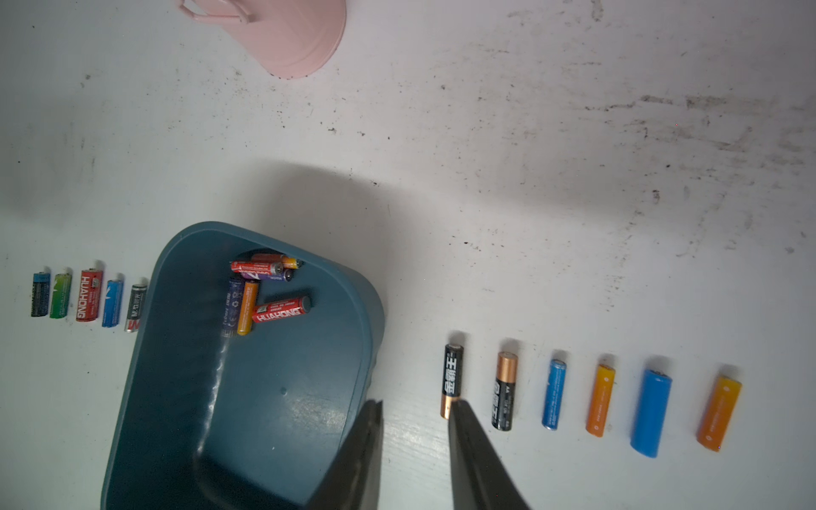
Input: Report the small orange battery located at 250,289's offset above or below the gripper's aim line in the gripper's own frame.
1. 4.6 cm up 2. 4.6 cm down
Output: 2
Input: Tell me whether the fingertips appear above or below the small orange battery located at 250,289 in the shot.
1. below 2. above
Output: 1
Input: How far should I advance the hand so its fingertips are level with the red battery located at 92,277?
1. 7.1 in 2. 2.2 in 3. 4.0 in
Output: 1
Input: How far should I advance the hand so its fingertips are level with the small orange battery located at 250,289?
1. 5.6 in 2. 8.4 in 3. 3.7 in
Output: 1
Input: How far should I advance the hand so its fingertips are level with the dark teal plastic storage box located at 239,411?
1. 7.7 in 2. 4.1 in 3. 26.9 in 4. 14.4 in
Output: 2
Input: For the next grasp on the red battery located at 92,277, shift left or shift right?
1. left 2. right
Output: 1
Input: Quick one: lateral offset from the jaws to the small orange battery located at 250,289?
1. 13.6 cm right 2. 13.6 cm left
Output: 2
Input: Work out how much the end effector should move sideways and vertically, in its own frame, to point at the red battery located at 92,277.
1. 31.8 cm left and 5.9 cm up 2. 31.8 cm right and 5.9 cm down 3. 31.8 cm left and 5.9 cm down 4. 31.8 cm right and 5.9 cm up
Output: 3
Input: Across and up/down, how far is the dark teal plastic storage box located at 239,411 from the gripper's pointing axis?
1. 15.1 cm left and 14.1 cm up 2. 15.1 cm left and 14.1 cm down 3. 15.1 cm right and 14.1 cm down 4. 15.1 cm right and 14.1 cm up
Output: 2
